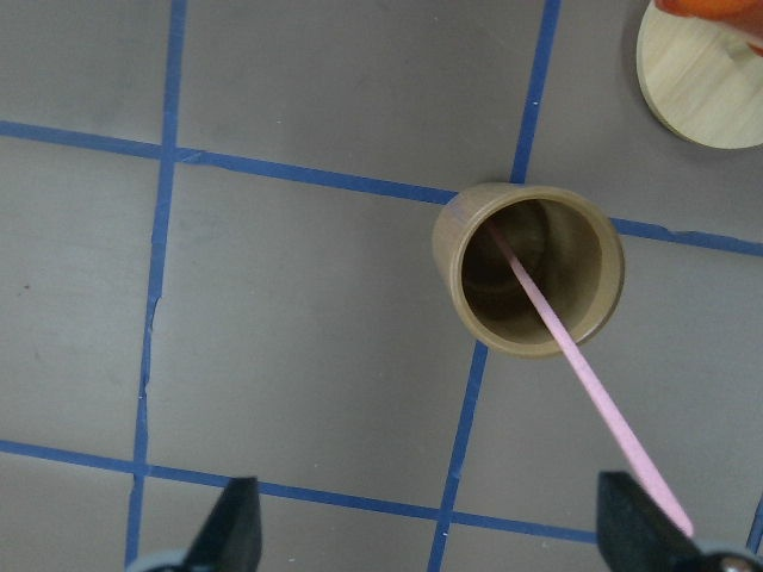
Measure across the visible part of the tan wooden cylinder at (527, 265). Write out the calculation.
Actual size ≈ 8.1 cm
Opposite edges: (521, 357), (533, 187)
Size in the image = √((533 − 521)² + (357 − 187)²) = 170 px
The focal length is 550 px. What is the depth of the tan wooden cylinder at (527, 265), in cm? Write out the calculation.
Distance = focal length × actual size / size in the image = 550 × 8.1 / 170 = 26.2 cm
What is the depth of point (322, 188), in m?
0.378
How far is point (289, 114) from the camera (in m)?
0.368
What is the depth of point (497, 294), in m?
0.368
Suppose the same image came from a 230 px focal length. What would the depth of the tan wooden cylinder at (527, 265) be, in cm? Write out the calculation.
Distance = focal length × actual size / size in the image = 230 × 8.1 / 170 = 11.0 cm
